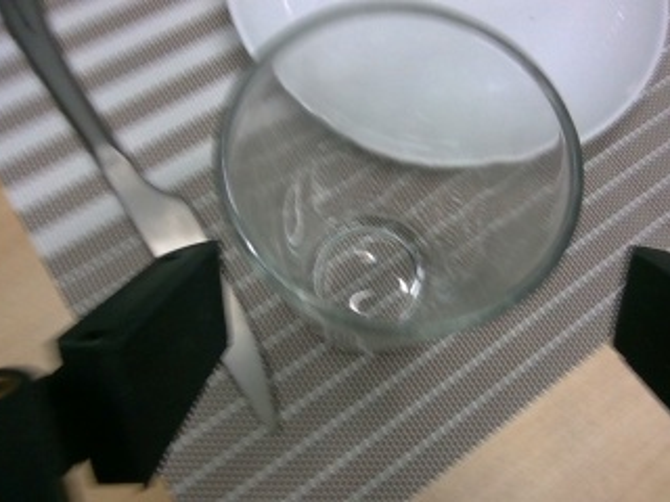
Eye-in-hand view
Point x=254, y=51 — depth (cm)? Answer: 19.5 centimetres
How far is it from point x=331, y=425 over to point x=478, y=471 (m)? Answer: 0.057 metres
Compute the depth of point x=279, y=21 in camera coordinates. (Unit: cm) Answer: 20.6 centimetres
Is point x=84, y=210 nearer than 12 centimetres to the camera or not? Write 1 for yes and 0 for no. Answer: 0
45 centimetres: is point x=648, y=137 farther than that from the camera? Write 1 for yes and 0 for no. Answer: 0
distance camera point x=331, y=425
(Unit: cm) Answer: 16.9 centimetres
